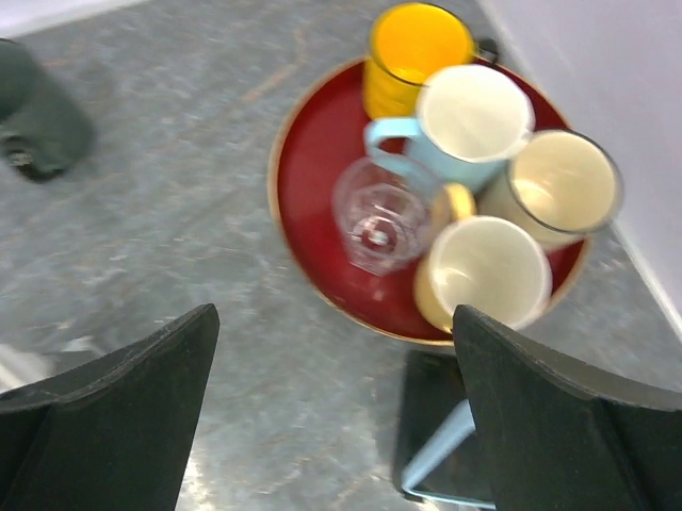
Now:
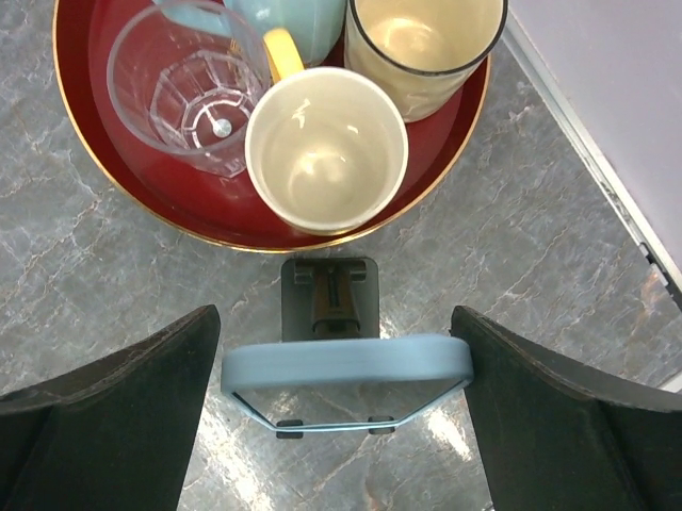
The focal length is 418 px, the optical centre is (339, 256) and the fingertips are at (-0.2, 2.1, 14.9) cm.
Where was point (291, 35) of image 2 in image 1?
[465, 189]
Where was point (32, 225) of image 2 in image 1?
[217, 283]
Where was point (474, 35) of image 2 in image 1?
[587, 210]
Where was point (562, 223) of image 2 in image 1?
[644, 361]
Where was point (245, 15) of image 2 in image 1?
[434, 171]
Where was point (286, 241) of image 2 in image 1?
[413, 333]
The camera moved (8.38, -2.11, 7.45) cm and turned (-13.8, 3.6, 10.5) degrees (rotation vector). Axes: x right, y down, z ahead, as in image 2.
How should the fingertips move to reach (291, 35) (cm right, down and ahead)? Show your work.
Same point in image 1: (465, 189)
Lens distortion: small
Without the rotation = (465, 189) rotated by (13.8, -3.6, -10.5) degrees = (421, 60)
Parallax in x = 421 − 291 = 130 px
Pixels from centre = 421 − 339 = 82 px
Depth = (focal length × move right − pixels from centre × move ahead) / parallax = (418 × 8.38 − 82 × 7.45) / 130 = (3502.84 − 610.9) / 130 = 2891.94 / 130 = 22.2 cm
Right of the camera = (x − centre x) × depth / focal length = (291 − 339) × 22.2 / 418 = -2.5 cm
Down from the camera = (y − centre y) × depth / focal length = (35 − 256) × 22.2 / 418 = -11.7 cm
From the fingertips = (right, down, depth) − fingertips = (-2.5, -11.7, 22.2) − (-0.2, 2.1, 14.9) = (-2.3, -13.8, 7.3) cm
Would closing now pinch that exact spot? no
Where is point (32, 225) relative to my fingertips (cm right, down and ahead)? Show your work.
Same point in image 1: (217, 283)
Lens distortion: small
Without the rotation = (217, 283) rotated by (13.8, -3.6, -10.5) degrees = (185, 207)
Parallax in x = 185 − 32 = 153 px
Pixels from centre = 185 − 339 = -154 px
Depth = (focal length × move right − pixels from centre × move ahead) / parallax = (418 × 8.38 − (-154) × 7.45) / 153 = (3502.84 − (-1147.3)) / 153 = 4650.14 / 153 = 30.4 cm
Right of the camera ≈ -22.6 cm
Down from the camera ≈ -2.3 cm
From the fingertips = (right, down, depth) − fingertips = (-22.6, -2.3, 30.4) − (-0.2, 2.1, 14.9) = (-22.4, -4.4, 15.5) cm
Would closing now pinch that exact spot? no
